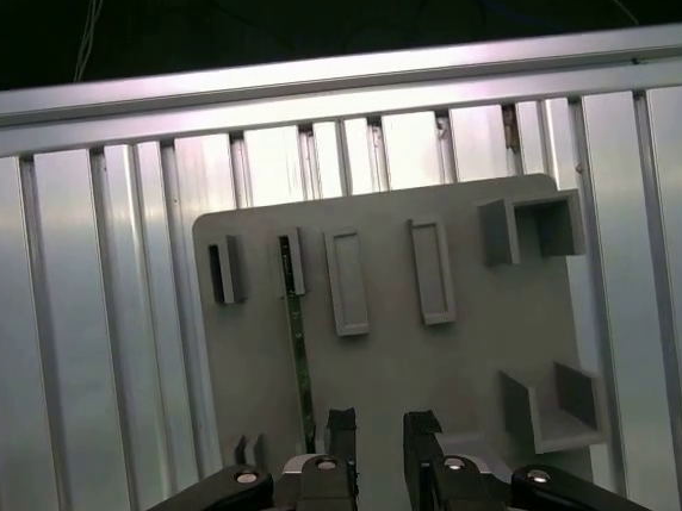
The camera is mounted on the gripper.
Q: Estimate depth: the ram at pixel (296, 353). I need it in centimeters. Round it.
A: 26
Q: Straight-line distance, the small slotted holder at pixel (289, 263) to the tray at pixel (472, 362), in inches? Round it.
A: 5
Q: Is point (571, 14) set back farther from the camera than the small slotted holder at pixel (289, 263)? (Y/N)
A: Y
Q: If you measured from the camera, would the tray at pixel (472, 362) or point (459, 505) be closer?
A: point (459, 505)
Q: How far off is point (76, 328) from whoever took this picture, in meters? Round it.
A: 0.27
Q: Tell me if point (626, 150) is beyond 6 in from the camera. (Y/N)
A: Y
